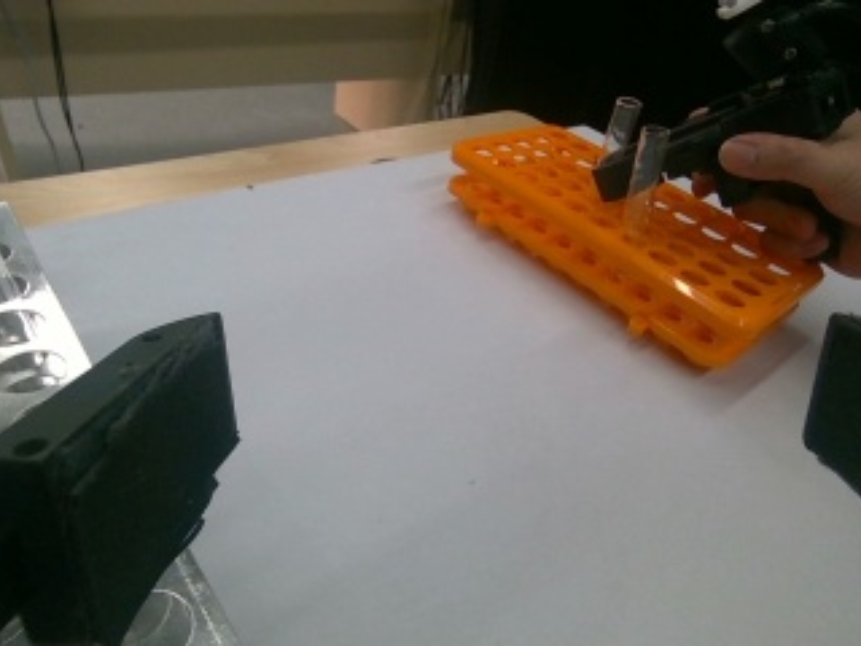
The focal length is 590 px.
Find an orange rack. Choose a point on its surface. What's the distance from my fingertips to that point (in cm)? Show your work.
Where the fingertips would meet: pixel (509, 333), depth ≈ 11.2 cm
Orange rack: pixel (700, 292), depth ≈ 32.6 cm
Ahead = object depth - fingertip depth = 32.6 - 11.2 = 21.4 cm
Right of the fingertips ≈ 12.7 cm
Down from the fingertips ≈ -1.9 cm
Distance = √(ahead² + right² + down²) = √(21.4² + 12.7² + (-1.9)²) = 25.0 cm
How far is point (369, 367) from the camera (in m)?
0.305
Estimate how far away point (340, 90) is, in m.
2.297
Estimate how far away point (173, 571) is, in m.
0.137
